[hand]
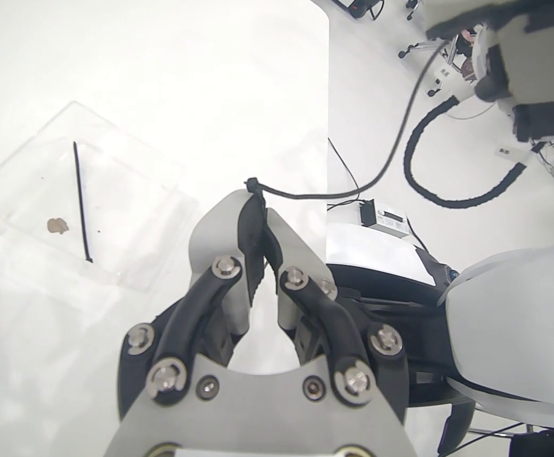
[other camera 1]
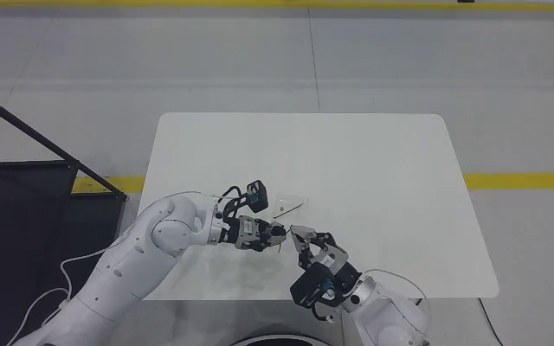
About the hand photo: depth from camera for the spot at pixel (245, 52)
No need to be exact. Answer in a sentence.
It's about 33 centimeters away.

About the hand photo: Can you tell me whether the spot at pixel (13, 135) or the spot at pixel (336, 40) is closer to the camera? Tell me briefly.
Looks like the spot at pixel (13, 135).

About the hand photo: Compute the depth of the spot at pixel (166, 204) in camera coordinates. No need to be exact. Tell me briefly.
22 centimeters or so.

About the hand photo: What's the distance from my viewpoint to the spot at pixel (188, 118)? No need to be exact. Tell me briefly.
Around 25 centimeters.

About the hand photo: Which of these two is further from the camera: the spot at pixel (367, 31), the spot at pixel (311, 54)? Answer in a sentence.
The more distant is the spot at pixel (367, 31).

